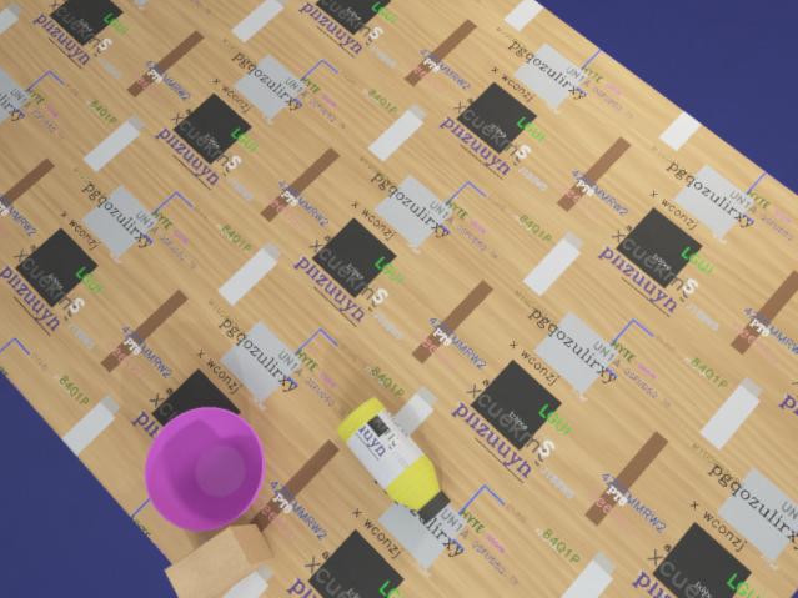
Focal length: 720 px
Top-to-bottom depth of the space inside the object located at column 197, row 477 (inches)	2.0
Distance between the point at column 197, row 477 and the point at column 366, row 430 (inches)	6.7
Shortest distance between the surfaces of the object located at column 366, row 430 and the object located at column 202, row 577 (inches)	4.3
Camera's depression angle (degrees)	74
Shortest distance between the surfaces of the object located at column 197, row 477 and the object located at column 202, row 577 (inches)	0.3
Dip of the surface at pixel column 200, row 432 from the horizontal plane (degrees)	55
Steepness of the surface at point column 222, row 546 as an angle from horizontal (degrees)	0
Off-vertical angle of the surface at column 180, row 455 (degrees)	36
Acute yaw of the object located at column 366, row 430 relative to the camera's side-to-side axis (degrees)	49
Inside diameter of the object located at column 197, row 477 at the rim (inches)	4.0
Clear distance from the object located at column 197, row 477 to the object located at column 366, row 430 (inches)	2.6
